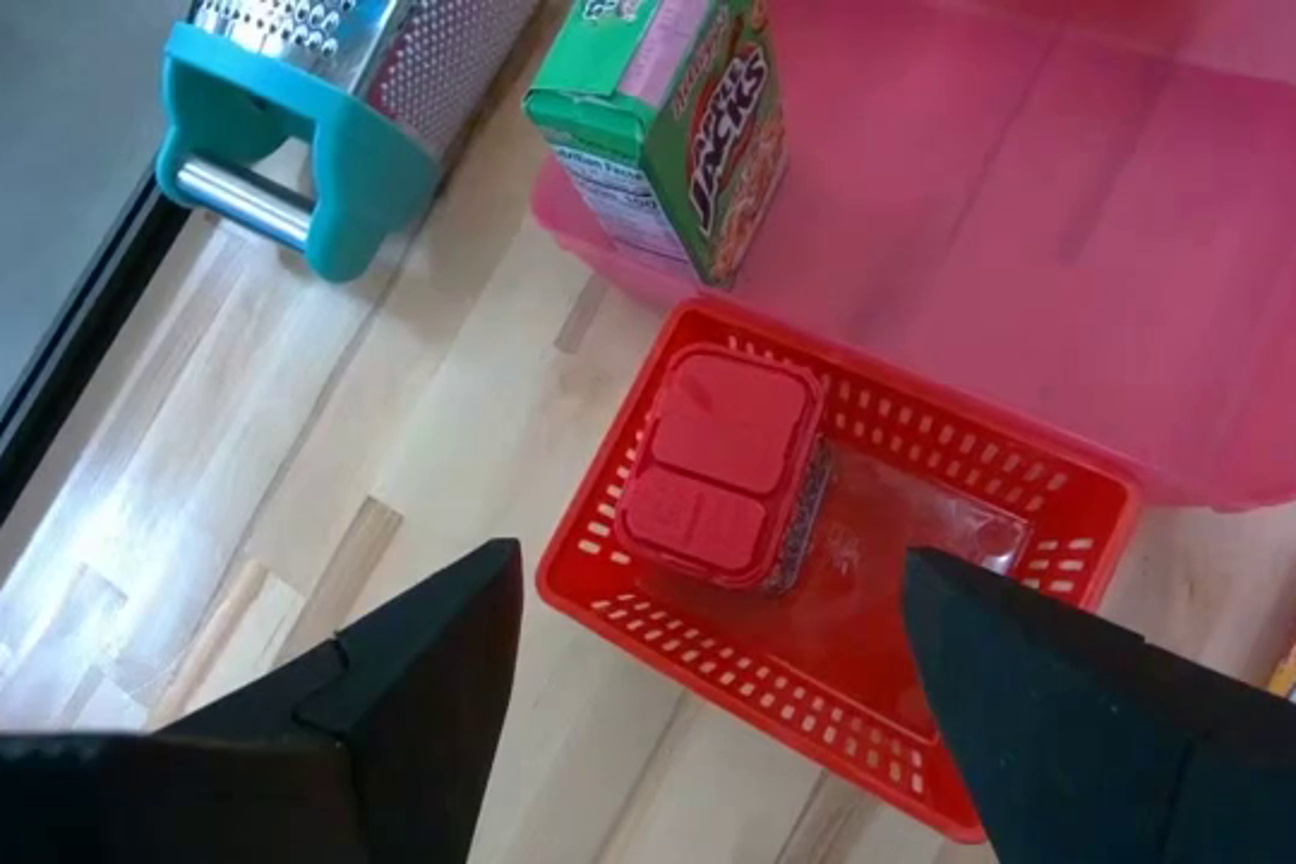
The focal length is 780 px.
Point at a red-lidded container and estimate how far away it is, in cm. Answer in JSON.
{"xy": [706, 457], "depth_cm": 22.1}
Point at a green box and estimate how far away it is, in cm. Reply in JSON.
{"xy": [673, 133], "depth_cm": 22.5}
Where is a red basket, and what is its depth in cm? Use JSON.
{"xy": [997, 519], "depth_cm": 27.3}
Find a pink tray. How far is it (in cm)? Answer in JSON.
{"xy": [1117, 241], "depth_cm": 28.7}
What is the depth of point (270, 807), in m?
0.048
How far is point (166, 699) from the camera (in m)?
0.348
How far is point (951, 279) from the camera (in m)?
0.299
